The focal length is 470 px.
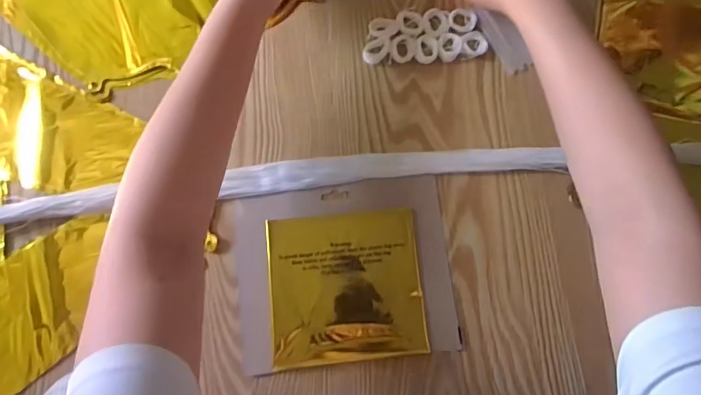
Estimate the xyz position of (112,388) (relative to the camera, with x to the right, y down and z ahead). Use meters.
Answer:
(-0.125, 0.100, 0.247)

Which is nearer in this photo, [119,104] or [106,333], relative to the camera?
[106,333]

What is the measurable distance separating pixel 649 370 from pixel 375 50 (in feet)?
1.15

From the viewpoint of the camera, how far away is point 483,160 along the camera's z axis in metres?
0.46

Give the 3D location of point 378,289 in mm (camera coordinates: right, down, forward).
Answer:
(26, 85, 436)

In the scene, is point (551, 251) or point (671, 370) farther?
point (551, 251)

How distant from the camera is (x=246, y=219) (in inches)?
17.62

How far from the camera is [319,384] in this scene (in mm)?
425

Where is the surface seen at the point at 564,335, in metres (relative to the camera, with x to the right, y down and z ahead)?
(0.198, 0.127, 0.435)

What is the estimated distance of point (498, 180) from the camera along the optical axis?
45.9cm

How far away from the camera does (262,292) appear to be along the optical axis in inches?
17.03

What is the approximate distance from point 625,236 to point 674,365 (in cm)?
9.2

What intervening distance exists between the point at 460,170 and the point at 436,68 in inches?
4.24

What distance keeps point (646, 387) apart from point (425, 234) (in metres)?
0.21

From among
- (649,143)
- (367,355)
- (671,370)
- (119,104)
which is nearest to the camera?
(671,370)

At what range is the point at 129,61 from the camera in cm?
47.3

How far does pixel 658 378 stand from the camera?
10.66 inches

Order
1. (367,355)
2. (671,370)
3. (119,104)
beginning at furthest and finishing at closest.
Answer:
(119,104), (367,355), (671,370)

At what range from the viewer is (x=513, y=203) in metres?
0.46

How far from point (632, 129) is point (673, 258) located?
0.310ft

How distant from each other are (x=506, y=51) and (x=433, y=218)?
18.8cm

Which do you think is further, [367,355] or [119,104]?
[119,104]

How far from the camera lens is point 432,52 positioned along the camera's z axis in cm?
47.4
